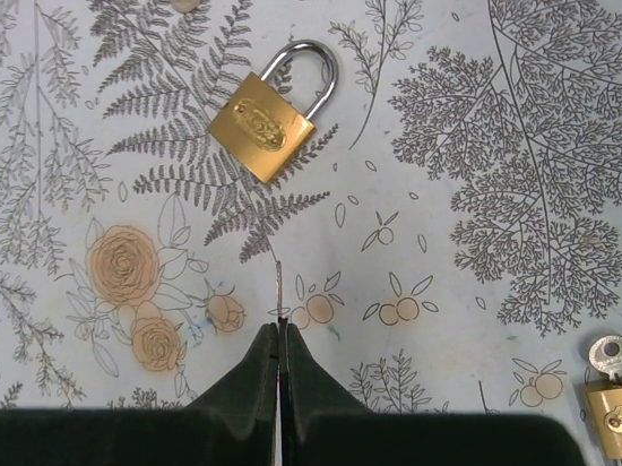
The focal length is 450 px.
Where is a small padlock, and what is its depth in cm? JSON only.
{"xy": [616, 398], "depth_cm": 15.6}
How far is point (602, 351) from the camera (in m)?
0.160
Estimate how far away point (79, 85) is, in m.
0.216
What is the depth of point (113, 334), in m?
0.220
